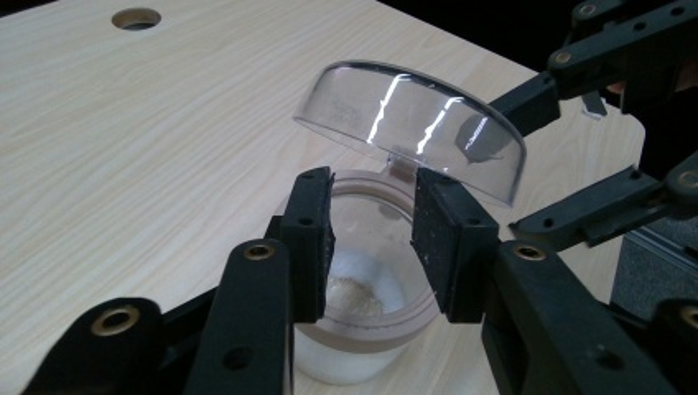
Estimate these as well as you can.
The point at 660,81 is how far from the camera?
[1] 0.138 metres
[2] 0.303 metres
1
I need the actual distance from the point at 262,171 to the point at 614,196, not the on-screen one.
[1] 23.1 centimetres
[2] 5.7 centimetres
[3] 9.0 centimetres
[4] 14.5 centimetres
1
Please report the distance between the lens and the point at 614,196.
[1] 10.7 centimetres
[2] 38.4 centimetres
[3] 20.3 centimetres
1
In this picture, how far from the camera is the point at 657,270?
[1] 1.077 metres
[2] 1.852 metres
1
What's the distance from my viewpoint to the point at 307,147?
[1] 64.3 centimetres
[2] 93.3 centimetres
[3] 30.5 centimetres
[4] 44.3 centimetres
3
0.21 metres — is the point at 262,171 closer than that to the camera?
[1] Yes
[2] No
2
